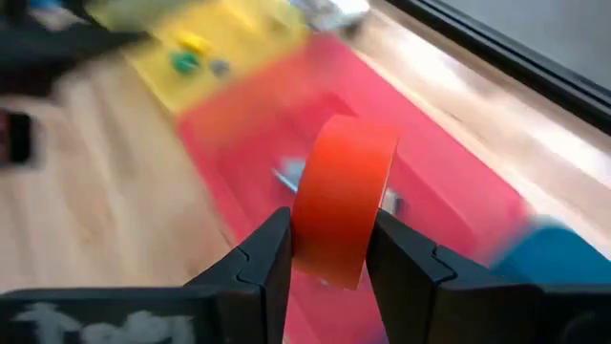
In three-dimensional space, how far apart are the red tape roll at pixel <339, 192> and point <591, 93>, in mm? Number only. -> 342
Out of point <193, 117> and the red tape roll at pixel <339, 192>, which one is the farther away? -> point <193, 117>
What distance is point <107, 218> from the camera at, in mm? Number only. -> 328
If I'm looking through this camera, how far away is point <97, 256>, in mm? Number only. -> 307
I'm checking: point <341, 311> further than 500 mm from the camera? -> No
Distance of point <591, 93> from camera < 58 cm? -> Yes
